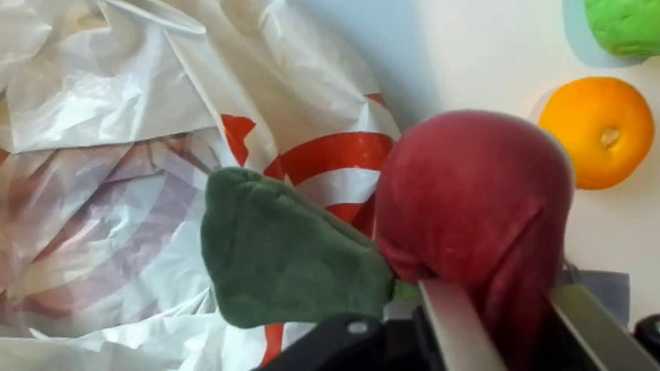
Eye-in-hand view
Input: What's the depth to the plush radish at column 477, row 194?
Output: Approximately 4.9 inches.
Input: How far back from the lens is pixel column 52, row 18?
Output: That's 13.6 inches.
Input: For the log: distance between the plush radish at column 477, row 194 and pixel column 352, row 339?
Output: Roughly 1.7 inches.
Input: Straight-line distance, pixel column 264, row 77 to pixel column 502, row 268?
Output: About 9.7 inches, straight-line.
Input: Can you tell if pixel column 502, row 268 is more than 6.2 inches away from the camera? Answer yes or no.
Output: No
